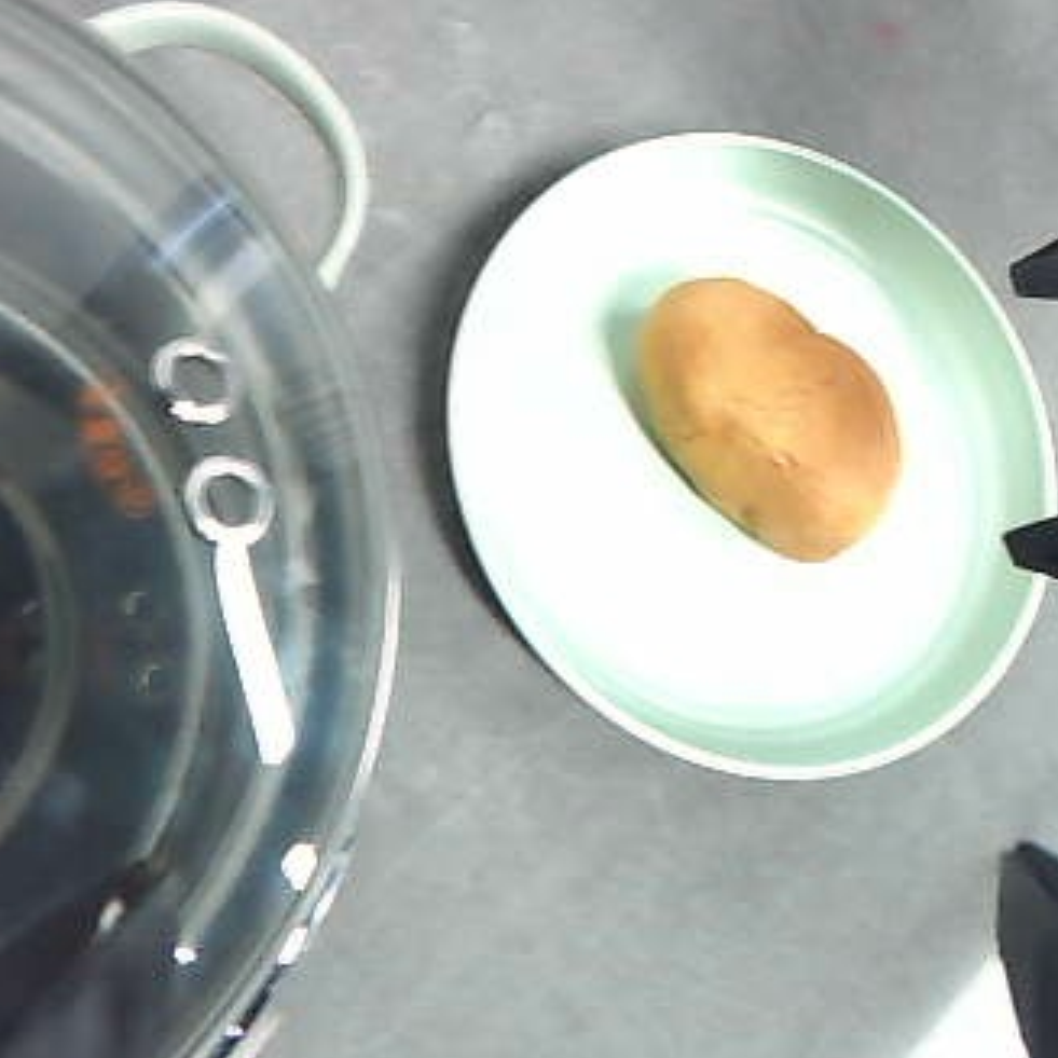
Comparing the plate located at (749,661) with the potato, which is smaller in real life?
the potato
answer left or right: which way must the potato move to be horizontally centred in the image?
left
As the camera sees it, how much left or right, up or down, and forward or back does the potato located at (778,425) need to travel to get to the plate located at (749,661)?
left by 0.6 centimetres, down by 7.1 centimetres and forward by 2.8 centimetres
